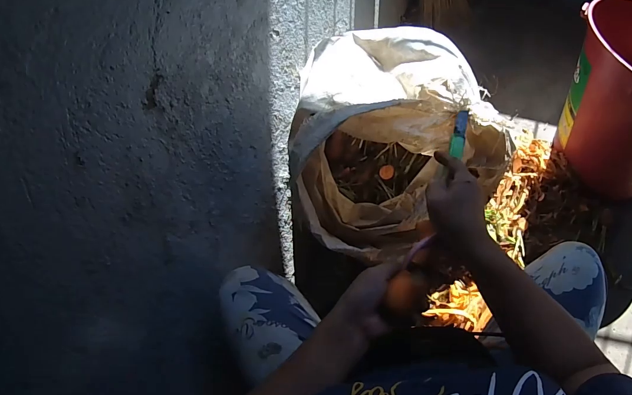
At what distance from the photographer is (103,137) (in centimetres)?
41.4

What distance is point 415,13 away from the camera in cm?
146.7

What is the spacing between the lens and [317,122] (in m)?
0.588

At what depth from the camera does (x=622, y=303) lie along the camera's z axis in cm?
72.9

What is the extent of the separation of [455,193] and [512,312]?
0.480 feet

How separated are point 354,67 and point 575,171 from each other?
2.401ft

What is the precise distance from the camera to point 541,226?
2.979ft

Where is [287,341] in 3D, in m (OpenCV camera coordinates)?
(-0.047, 0.209, 0.503)

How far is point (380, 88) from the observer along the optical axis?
71.5 centimetres

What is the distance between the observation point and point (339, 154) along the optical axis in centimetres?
86.2

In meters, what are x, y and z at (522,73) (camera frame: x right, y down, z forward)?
(0.826, -0.531, 1.256)

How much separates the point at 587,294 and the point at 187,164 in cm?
64.9

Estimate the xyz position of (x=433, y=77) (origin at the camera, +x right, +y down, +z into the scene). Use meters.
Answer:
(0.220, -0.236, 0.652)

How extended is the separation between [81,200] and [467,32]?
5.278ft

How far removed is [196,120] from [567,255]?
2.042 feet

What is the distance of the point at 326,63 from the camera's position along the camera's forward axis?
0.735m

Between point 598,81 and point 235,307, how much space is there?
0.905m

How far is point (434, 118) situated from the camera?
588 millimetres
